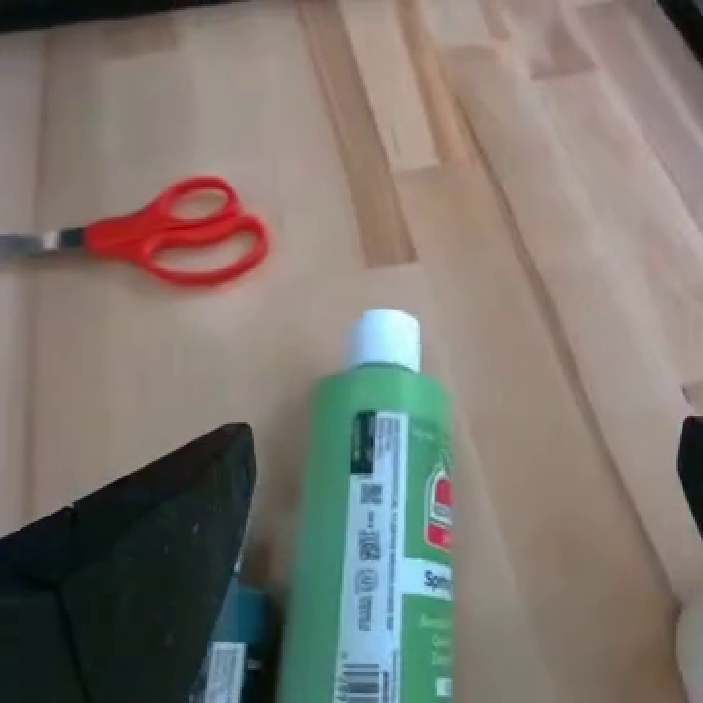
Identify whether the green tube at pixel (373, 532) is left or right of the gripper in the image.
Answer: I'm going with left.
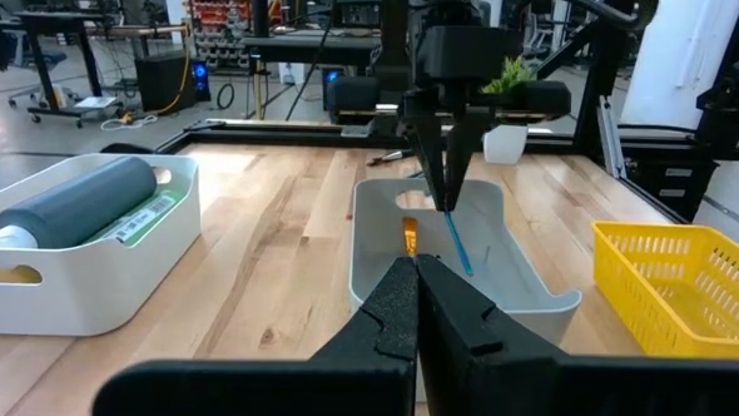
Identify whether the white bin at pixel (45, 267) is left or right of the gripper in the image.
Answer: I'm going with left.
